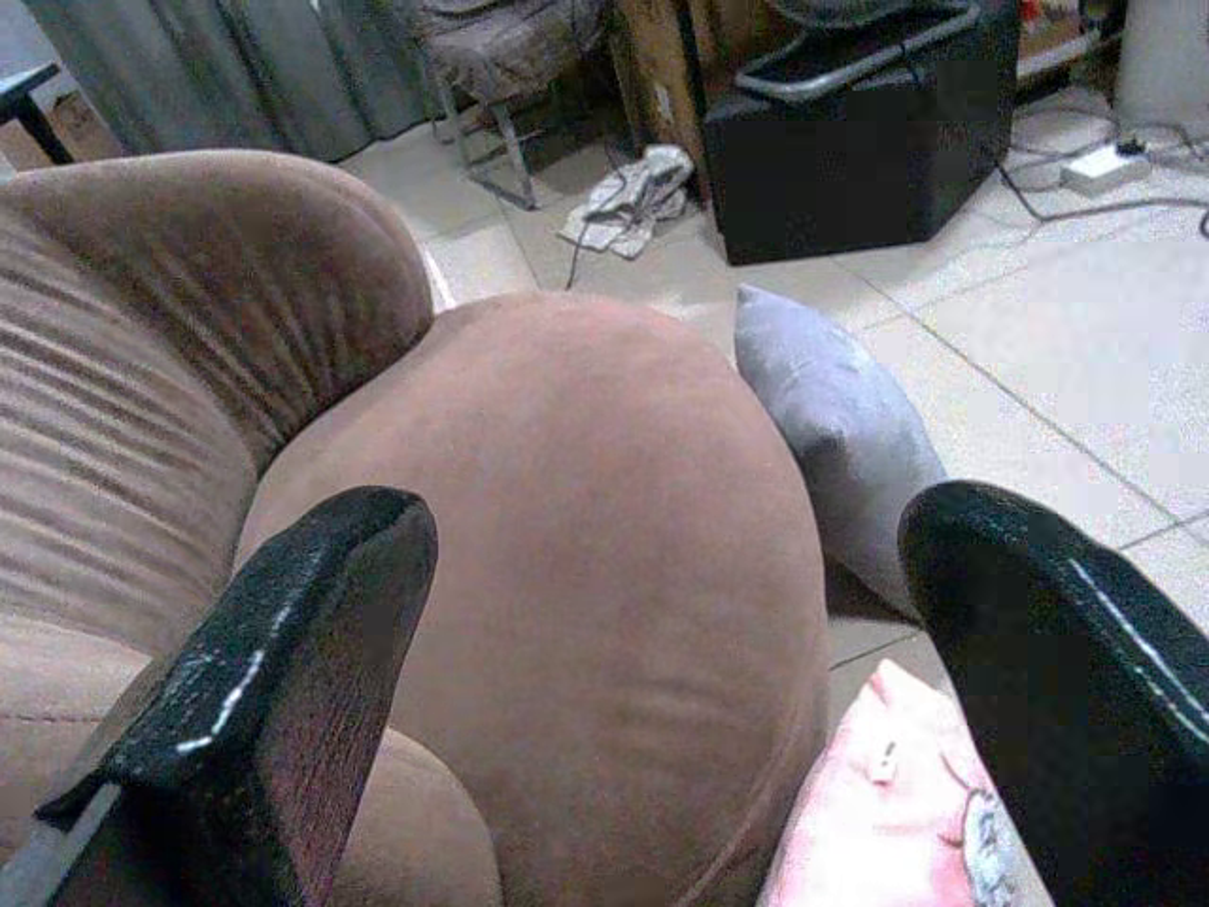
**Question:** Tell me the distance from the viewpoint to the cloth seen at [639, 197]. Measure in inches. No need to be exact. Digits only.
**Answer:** 67

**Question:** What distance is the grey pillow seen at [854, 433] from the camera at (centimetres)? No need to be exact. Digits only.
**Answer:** 67

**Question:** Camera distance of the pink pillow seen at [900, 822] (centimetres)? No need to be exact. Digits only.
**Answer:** 44

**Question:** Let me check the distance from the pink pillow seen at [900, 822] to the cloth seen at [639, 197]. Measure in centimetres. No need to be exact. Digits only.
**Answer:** 147

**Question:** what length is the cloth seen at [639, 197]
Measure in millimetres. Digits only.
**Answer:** 295

